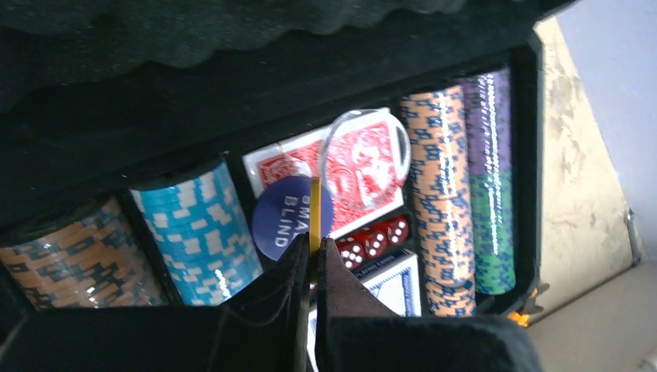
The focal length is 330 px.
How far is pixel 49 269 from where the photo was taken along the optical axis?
0.370 ft

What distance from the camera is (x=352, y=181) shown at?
0.19 meters

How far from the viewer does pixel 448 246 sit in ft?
0.74

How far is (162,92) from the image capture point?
111mm

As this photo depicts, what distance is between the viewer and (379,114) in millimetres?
188

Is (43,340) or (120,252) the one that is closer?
(43,340)

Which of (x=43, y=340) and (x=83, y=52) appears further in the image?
(x=83, y=52)

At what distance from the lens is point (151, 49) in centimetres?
9.4

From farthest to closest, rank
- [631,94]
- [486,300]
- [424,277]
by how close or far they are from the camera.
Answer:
[631,94] > [486,300] > [424,277]

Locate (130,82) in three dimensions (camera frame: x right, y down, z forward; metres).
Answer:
(-0.065, -0.034, 0.105)

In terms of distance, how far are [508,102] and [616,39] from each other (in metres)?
0.17

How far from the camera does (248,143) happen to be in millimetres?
148

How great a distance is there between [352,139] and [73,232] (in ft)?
0.42

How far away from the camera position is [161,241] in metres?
0.14

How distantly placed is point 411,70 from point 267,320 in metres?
0.14

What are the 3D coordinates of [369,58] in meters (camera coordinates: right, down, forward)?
(0.016, -0.057, 0.145)

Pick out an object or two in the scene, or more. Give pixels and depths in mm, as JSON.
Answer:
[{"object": "blue deck", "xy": [391, 279], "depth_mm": 225}, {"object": "red deck", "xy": [364, 167], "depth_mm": 192}, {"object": "blue small-blind button", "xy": [283, 217], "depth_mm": 172}]

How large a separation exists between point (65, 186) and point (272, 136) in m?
0.09
